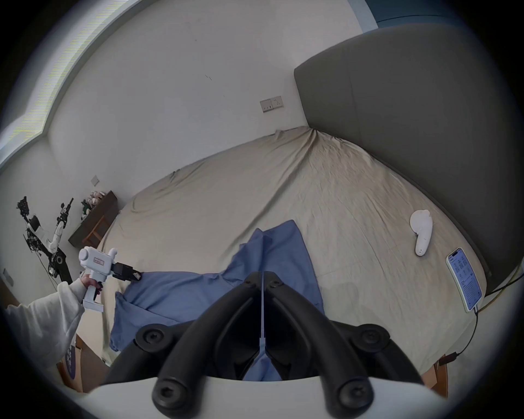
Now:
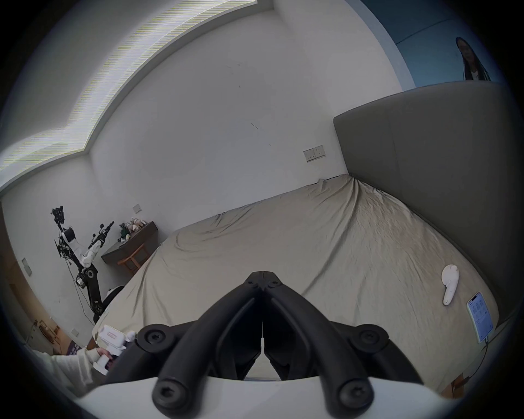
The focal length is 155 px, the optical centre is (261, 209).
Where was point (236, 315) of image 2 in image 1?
on the gripper
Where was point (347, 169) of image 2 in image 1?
[307, 120]
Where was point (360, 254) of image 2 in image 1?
[309, 193]
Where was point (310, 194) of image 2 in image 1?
[265, 144]
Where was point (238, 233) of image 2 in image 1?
[188, 186]
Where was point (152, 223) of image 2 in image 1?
[111, 192]
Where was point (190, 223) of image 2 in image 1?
[147, 185]
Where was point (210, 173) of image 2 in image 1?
[162, 130]
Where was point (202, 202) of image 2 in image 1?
[156, 161]
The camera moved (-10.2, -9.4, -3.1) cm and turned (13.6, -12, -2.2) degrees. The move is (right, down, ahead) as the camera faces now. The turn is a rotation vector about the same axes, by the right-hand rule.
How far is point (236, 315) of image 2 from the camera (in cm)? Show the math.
Same point in image 1: it moves with the camera, so can't triangulate
Estimated depth: about 6.3 cm
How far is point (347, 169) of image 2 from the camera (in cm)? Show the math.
Same point in image 1: (307, 120)
Lens distortion: too large to triangulate
Estimated depth: about 117.0 cm
